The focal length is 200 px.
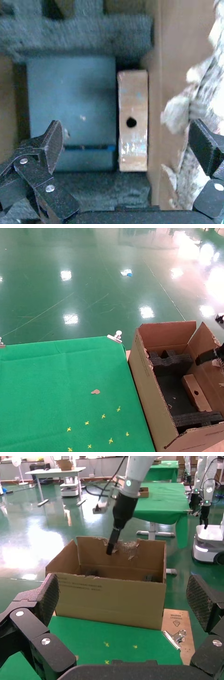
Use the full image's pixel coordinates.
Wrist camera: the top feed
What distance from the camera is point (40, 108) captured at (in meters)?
0.321

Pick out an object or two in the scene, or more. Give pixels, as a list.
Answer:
- cardboard box [132,120]
- dark foam floor [100,190]

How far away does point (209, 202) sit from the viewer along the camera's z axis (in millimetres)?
72

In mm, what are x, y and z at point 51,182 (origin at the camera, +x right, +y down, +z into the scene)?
(-25, 29, 85)

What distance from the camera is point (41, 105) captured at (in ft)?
1.051

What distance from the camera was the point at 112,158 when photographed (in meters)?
0.337

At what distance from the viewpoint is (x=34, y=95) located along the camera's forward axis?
31.7cm

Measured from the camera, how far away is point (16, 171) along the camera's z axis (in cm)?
9.8

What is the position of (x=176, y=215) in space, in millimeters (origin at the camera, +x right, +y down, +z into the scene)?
(21, 34, 67)

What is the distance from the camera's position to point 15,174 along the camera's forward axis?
97 millimetres

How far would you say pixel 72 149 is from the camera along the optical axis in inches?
13.11
